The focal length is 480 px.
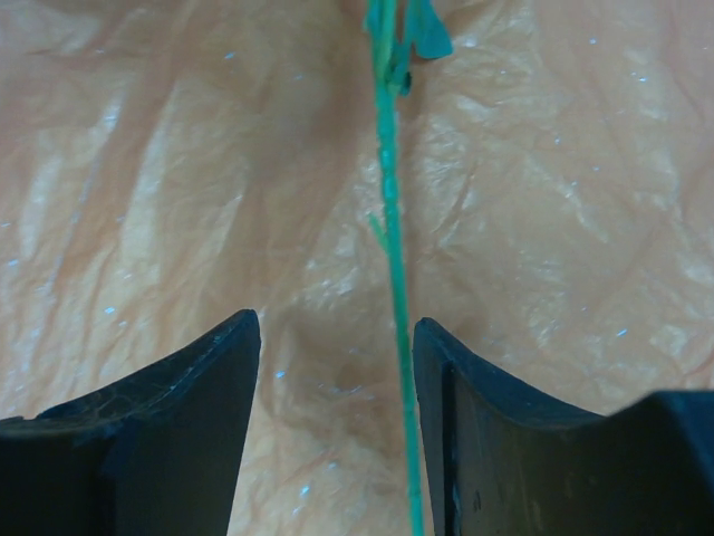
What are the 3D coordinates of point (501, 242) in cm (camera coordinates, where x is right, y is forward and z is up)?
(5.0, 16.5, 0.9)

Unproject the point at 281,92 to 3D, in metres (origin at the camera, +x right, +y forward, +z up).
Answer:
(-0.025, 0.156, 0.058)

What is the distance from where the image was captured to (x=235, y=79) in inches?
6.08

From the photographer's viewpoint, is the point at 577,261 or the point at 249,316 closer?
the point at 249,316

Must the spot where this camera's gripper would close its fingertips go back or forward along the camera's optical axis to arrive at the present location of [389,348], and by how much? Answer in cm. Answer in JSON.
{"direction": "forward", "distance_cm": 2.1}

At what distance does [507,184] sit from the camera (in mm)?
163

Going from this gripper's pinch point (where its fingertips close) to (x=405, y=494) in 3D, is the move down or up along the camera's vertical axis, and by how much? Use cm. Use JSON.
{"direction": "down", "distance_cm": 6.5}

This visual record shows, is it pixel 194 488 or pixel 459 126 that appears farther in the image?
pixel 459 126

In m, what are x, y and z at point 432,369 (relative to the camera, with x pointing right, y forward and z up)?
(0.017, 0.108, -0.023)

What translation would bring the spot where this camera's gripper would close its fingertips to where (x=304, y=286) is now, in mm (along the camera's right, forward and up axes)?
(-12, 20, 11)

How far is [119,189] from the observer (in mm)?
166

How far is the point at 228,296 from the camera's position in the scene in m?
0.168

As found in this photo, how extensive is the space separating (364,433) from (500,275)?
0.074 meters

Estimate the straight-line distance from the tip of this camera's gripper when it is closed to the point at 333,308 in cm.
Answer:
2.1

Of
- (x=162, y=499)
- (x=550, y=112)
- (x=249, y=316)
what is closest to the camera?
(x=162, y=499)

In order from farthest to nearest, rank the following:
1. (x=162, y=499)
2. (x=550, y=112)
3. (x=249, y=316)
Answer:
(x=550, y=112) → (x=249, y=316) → (x=162, y=499)

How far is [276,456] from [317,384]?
3.2 centimetres

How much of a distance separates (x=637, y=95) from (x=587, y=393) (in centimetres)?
10.2

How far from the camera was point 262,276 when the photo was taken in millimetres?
168

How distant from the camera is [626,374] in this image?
0.537ft

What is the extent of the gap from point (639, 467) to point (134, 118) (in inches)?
6.76

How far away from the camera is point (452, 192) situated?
0.541 feet

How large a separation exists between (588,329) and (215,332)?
123mm

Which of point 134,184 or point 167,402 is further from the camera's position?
point 134,184

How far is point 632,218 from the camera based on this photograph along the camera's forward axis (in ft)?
0.526

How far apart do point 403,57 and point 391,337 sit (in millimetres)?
96

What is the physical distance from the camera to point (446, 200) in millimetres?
165
